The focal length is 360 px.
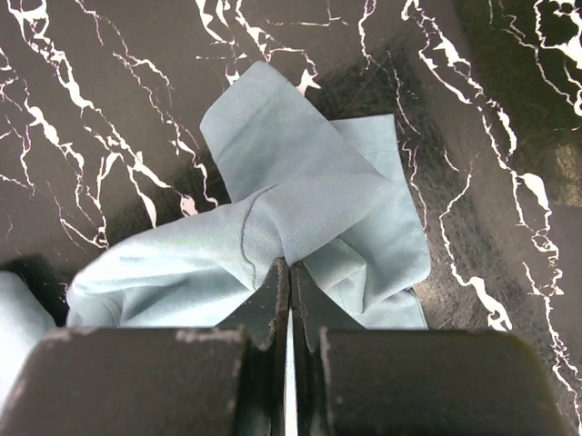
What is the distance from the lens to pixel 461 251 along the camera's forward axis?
0.232 m

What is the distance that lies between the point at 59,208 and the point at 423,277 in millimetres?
258

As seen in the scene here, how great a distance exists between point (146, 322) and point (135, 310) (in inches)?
0.72

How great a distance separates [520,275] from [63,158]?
32.2 cm

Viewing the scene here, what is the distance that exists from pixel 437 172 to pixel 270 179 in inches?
4.17

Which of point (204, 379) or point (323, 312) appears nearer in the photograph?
point (204, 379)

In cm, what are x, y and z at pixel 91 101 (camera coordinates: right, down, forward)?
(-13.7, -8.2, 23.8)

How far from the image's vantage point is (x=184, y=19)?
222mm

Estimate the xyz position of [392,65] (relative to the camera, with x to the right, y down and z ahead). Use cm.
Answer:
(6.0, -9.5, 21.6)

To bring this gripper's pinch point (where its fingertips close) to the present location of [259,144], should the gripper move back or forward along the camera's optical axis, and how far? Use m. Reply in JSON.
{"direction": "forward", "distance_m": 0.079}

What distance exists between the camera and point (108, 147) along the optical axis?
0.243 metres

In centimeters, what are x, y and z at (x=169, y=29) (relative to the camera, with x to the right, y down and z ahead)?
(-8.0, -12.3, 22.4)

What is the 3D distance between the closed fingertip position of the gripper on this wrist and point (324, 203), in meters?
0.031

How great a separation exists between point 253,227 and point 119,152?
0.466 ft

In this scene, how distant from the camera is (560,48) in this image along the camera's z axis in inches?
8.06

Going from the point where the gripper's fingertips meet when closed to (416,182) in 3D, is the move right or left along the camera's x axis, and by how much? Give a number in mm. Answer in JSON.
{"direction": "right", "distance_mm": 80}

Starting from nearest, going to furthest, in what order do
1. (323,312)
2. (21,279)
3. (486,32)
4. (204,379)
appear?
(204,379) → (323,312) → (486,32) → (21,279)

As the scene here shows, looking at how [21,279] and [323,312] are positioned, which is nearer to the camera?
[323,312]

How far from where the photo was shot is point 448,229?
0.231m

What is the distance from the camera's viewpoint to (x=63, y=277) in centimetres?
26.6

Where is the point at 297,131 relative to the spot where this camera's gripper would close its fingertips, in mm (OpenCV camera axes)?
(4, -76, 73)

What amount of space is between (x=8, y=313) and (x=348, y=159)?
25.7 cm

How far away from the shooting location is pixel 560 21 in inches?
7.96

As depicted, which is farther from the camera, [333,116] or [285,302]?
[333,116]

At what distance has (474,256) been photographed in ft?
0.762

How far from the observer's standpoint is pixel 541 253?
228 millimetres

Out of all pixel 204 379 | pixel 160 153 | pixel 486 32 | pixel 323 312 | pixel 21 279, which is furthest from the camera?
pixel 21 279
